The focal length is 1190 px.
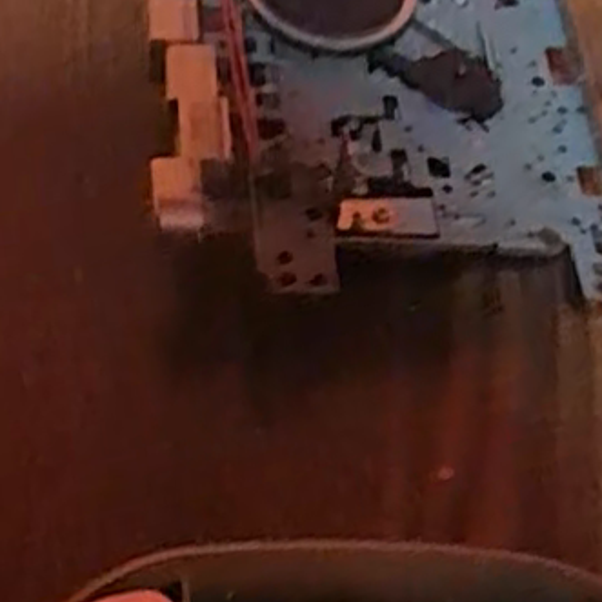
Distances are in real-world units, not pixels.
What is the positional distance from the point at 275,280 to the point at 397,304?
0.130 ft

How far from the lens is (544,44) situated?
0.945 ft

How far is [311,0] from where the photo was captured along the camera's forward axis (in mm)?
277

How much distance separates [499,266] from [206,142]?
7.3 centimetres

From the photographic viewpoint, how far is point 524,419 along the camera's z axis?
257 mm

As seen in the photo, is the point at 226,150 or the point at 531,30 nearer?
the point at 226,150

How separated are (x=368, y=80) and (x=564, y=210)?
0.053 meters

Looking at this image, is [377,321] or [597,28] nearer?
[377,321]

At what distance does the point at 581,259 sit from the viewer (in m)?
0.258

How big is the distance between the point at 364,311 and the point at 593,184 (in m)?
0.057

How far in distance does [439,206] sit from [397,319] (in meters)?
0.028

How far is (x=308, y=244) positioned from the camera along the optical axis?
0.813ft

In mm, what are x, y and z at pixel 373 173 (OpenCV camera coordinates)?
(15, -27, 260)

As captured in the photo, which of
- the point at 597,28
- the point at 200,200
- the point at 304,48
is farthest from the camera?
the point at 597,28

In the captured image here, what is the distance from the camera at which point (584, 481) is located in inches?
9.83

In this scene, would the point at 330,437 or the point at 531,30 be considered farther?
the point at 531,30

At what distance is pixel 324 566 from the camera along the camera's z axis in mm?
187

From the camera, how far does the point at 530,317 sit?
0.885 feet

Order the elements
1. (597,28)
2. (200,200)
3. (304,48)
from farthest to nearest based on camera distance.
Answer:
(597,28)
(304,48)
(200,200)

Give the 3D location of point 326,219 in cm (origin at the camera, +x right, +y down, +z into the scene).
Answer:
(0.5, -1.7, 25.2)

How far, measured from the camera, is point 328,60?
0.275 m

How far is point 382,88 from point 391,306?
0.160 feet

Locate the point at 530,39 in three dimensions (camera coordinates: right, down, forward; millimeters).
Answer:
(53, -60, 287)
